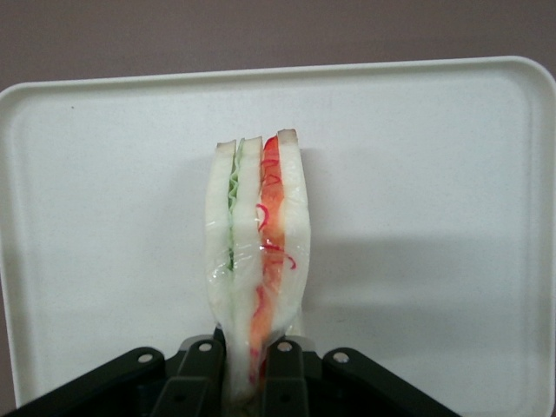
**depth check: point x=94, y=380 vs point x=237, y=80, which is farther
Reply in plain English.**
As for point x=94, y=380 and point x=237, y=80, the farther away is point x=237, y=80.

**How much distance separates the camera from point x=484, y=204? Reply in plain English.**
Along the camera's viewing axis, point x=484, y=204 is 0.232 m out.

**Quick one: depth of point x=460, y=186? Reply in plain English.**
Point x=460, y=186 appears at a camera distance of 0.232 m.

